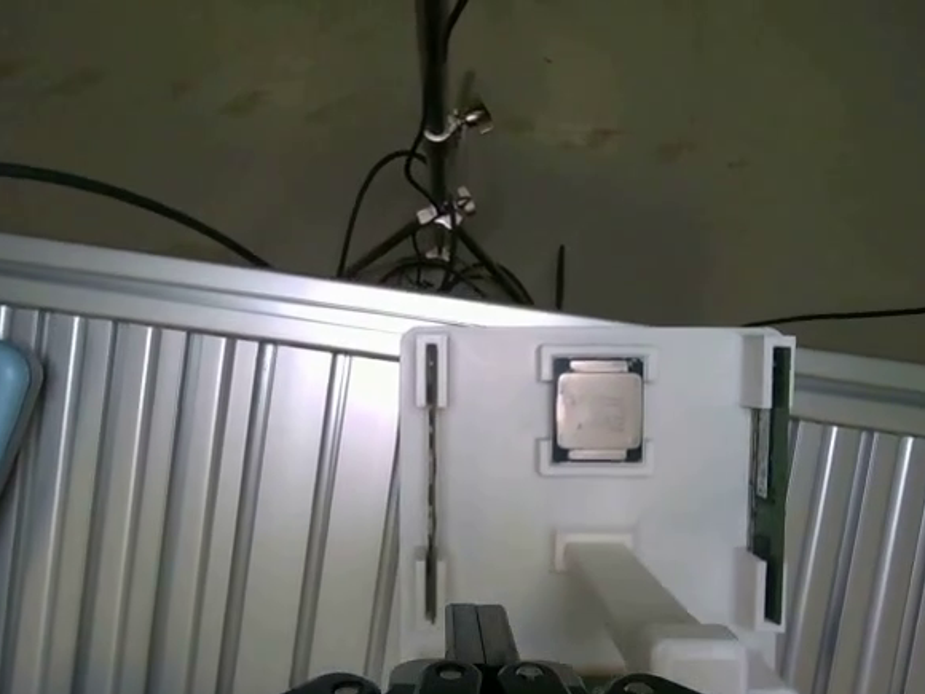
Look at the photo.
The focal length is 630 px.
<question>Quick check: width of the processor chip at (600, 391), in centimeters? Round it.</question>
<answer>Approximately 4 cm.</answer>
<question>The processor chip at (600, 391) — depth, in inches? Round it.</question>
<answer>Looks like 12 in.</answer>
